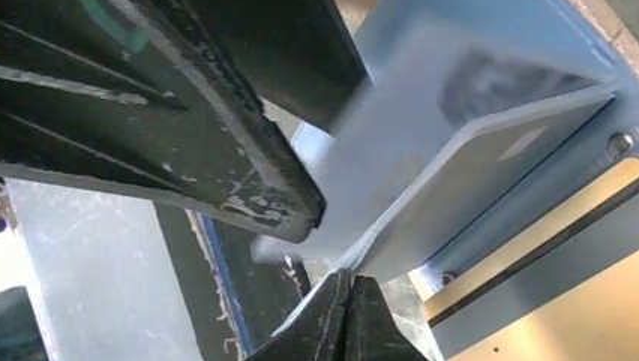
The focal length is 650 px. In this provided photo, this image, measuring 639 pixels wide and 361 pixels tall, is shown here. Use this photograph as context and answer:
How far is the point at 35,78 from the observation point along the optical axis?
0.383ft

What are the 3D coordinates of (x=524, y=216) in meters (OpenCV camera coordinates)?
(0.053, 0.009, 0.162)

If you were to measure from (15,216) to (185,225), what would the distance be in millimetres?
432

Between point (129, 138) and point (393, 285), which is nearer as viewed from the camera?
point (129, 138)

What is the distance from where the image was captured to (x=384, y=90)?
164 mm

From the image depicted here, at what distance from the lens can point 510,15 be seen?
153mm

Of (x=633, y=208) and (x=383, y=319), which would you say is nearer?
(x=383, y=319)

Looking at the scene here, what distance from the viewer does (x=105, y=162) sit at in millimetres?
133

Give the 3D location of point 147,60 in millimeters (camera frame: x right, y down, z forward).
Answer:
(-30, -21, 117)

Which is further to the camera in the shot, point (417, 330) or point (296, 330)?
point (417, 330)

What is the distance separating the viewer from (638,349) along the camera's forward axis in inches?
5.31

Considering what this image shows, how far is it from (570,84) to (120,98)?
0.317ft

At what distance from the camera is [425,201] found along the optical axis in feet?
0.470

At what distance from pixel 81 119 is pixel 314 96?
0.054 metres

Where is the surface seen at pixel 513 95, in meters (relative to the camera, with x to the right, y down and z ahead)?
(0.046, -0.020, 0.152)

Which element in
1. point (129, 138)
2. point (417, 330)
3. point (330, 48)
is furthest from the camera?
point (417, 330)

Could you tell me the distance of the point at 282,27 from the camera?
0.152 metres

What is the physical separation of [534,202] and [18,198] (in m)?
0.620

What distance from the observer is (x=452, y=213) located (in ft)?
0.530

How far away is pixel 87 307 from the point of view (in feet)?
1.791

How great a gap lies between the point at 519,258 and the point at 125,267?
0.336m

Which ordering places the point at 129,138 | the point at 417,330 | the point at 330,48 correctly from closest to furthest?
the point at 129,138
the point at 330,48
the point at 417,330

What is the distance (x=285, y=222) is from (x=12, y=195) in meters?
0.630
